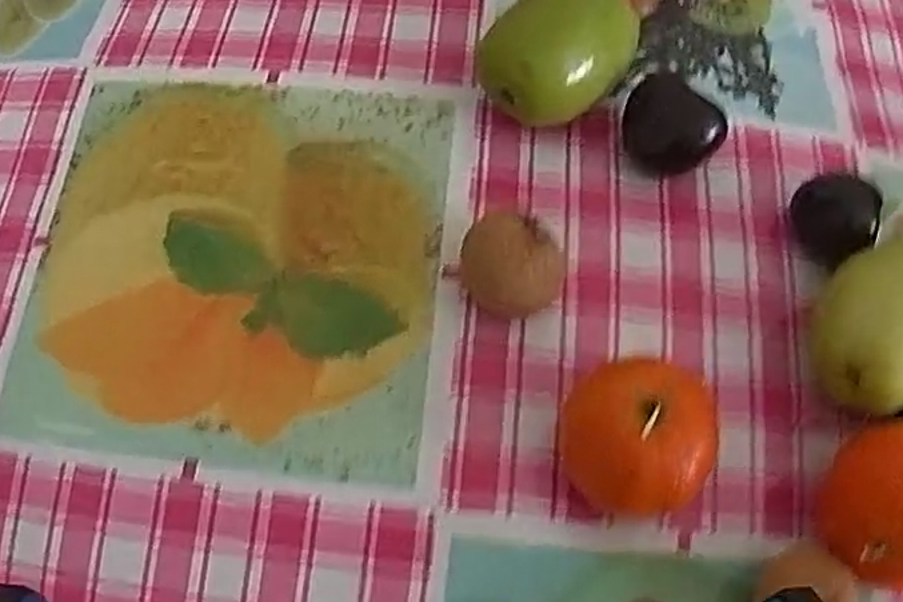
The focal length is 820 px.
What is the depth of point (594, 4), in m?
0.210
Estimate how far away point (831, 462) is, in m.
0.179
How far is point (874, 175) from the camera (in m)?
0.225
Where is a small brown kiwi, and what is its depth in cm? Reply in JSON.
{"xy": [510, 264], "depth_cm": 19.3}
